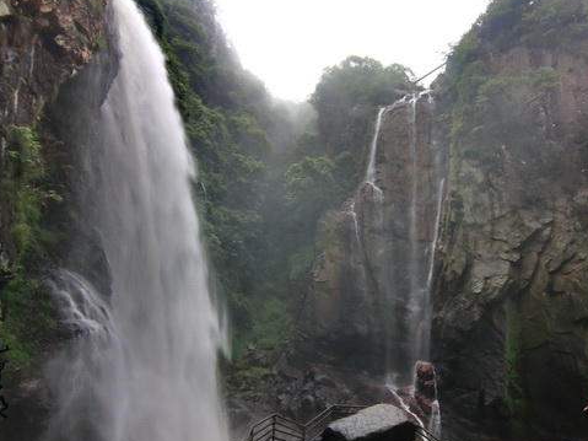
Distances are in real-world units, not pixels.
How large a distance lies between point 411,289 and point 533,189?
5703mm

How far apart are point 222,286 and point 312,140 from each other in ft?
33.7

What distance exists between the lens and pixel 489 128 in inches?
770

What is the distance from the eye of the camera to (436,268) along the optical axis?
19.4 meters

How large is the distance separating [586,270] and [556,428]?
4.67 m

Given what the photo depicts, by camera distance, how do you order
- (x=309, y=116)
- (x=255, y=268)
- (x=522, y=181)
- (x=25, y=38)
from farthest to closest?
(x=309, y=116) > (x=255, y=268) > (x=522, y=181) > (x=25, y=38)

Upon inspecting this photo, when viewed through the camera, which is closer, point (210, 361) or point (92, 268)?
point (92, 268)

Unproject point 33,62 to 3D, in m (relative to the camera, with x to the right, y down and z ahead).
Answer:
(-5.76, -3.50, 13.10)

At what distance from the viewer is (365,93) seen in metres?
27.7

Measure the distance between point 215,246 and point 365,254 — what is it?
6.14 m

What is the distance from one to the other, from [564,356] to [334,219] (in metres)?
11.2

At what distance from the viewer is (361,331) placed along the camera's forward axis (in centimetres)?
2034

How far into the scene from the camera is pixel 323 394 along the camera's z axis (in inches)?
733

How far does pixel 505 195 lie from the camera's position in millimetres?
18118

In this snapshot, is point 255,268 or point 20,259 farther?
point 255,268

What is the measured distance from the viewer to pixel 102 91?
16932 mm

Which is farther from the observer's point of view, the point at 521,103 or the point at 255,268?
the point at 255,268

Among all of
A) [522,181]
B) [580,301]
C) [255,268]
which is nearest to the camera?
[580,301]

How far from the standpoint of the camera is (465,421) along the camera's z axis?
52.2 feet

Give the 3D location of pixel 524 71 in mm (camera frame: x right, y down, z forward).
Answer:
(8638, -5545, 20186)

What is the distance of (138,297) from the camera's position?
1711 centimetres

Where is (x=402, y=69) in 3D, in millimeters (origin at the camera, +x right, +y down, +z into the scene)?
(5597, -7734, 28359)

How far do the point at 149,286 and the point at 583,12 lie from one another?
18.2 m
